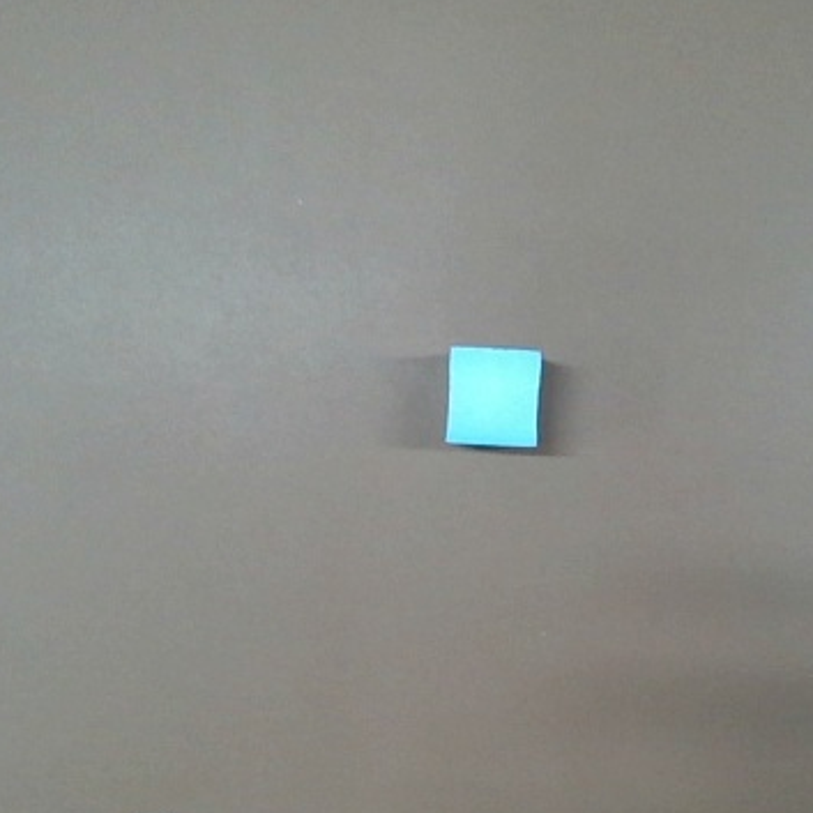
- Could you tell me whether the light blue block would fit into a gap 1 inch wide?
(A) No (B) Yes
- A
